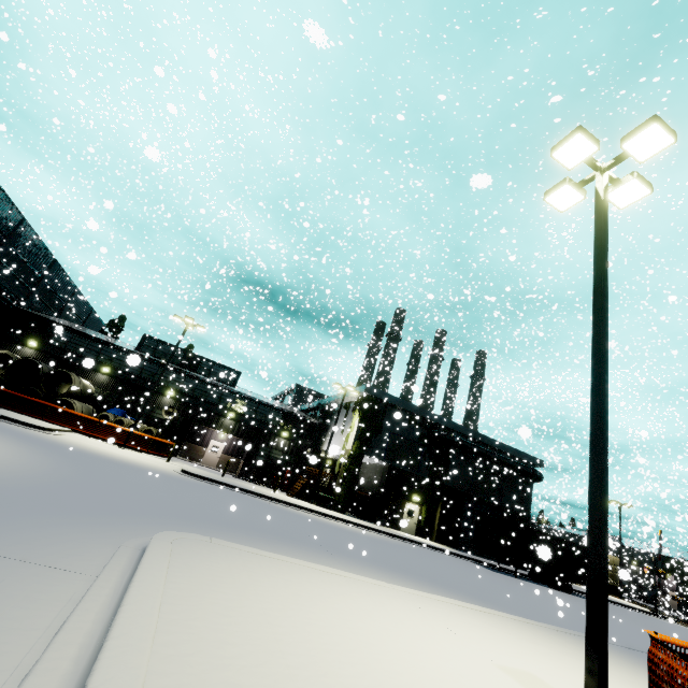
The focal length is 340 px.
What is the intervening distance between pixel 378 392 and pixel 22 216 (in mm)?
35576

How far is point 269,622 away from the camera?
4.07 meters

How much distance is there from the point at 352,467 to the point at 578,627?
58.8 ft

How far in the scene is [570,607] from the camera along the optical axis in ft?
58.2

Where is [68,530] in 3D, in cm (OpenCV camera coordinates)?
(-457, 309, 570)

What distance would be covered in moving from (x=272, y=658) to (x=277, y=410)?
34648 millimetres

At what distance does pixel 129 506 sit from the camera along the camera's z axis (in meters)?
8.66

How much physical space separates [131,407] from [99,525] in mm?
29690

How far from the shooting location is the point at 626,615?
23.9m

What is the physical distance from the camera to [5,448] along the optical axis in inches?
429

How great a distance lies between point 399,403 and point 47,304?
139 feet

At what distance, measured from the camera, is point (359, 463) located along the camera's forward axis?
95.7ft

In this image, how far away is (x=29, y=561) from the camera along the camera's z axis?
4270 mm

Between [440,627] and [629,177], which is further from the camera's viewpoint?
[629,177]

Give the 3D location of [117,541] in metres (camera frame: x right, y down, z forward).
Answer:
(-3.94, 3.44, 6.00)

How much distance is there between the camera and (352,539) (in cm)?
1655

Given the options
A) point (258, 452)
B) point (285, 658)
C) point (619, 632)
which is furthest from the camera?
point (258, 452)

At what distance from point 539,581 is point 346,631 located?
31104 millimetres

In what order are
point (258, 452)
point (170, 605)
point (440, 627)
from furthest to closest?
point (258, 452) > point (440, 627) > point (170, 605)

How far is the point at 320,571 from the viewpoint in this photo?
24.1 feet

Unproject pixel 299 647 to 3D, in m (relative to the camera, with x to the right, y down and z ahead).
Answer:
(-0.48, 3.28, 3.71)

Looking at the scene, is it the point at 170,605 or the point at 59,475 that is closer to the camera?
the point at 170,605

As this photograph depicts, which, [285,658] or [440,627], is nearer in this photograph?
[285,658]
